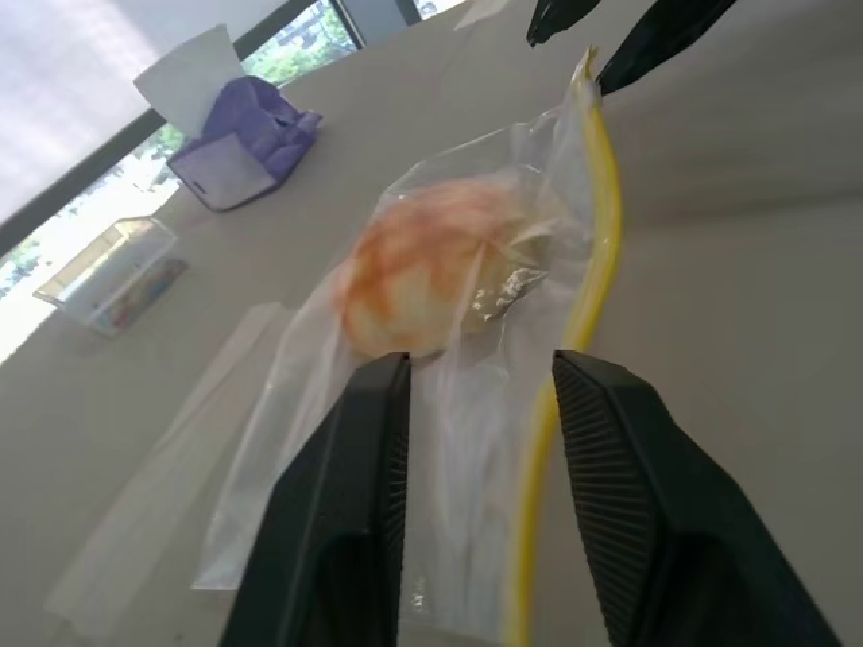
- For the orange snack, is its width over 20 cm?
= no
